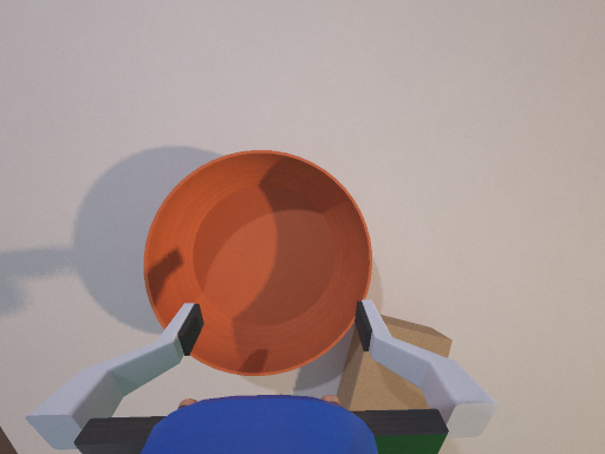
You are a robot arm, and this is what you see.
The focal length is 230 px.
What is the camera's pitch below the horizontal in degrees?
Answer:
82 degrees.
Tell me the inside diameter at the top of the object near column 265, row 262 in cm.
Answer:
14.1 cm.
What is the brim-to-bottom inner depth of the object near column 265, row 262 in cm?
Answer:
4.1 cm.
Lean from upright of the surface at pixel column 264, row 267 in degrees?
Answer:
90 degrees.
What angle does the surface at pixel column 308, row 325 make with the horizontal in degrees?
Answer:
65 degrees.
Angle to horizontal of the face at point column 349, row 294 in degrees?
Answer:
77 degrees.
